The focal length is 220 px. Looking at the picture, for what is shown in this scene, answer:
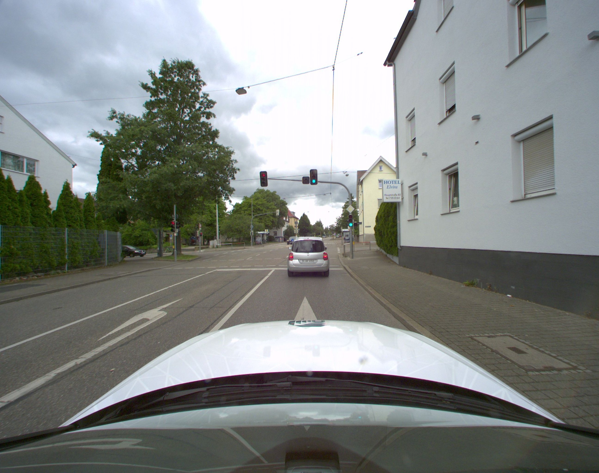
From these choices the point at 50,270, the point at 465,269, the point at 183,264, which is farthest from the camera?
the point at 183,264

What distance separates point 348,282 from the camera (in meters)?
7.67

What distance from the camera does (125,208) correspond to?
51.3ft

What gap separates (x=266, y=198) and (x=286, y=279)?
55627 millimetres

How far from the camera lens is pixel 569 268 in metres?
3.85

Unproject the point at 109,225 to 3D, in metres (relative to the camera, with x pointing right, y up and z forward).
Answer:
(-13.30, 0.64, 15.32)

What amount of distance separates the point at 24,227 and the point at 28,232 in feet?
0.70

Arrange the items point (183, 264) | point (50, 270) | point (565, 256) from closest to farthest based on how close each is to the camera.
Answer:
point (565, 256) → point (50, 270) → point (183, 264)

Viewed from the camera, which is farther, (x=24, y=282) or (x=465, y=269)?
(x=24, y=282)

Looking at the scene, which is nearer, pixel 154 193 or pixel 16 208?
pixel 16 208

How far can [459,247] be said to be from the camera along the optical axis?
6464 mm

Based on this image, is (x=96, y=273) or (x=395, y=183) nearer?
(x=395, y=183)

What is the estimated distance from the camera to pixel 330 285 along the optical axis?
25.1 feet

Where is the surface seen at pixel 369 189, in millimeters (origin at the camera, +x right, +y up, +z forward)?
(9824, 6704, 33673)

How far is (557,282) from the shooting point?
402 cm

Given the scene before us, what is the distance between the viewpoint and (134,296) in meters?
6.39

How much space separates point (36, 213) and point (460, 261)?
1652cm

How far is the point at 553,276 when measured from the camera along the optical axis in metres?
4.11

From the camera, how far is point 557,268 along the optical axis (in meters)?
4.03

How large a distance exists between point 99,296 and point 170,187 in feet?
35.8

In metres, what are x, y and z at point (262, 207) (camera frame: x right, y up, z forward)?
(-10.69, 7.07, 57.64)

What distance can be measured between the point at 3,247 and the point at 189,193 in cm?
1503

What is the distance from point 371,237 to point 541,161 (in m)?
29.6
